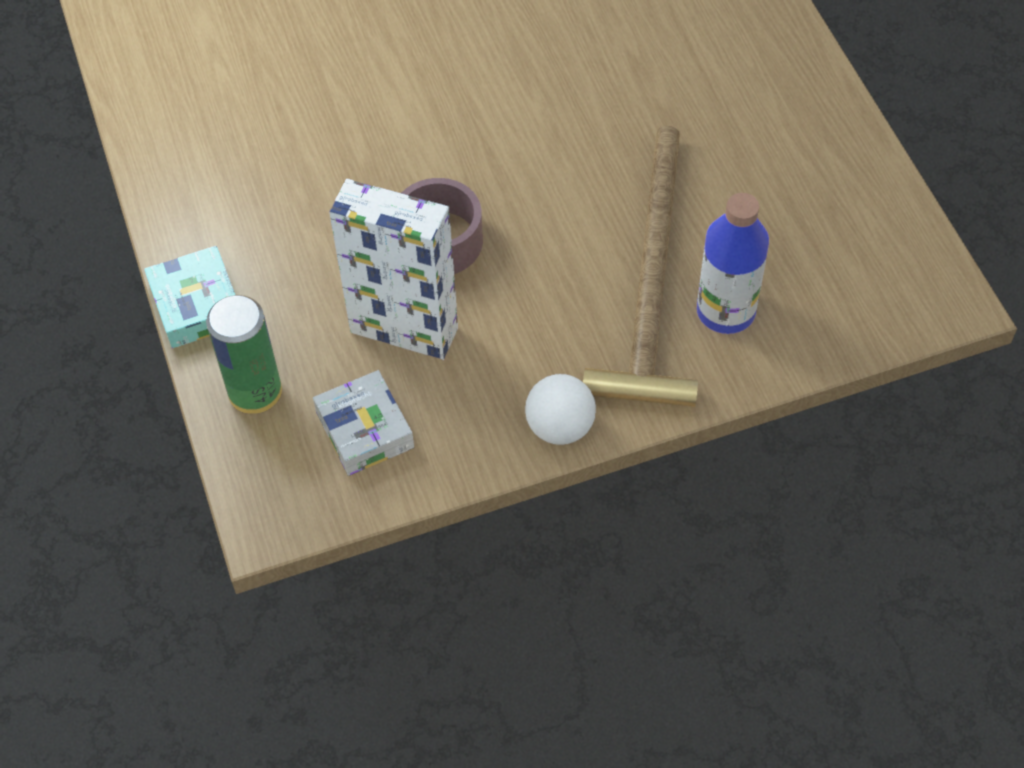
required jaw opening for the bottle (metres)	0.06
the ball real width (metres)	0.06
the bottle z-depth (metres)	1.59
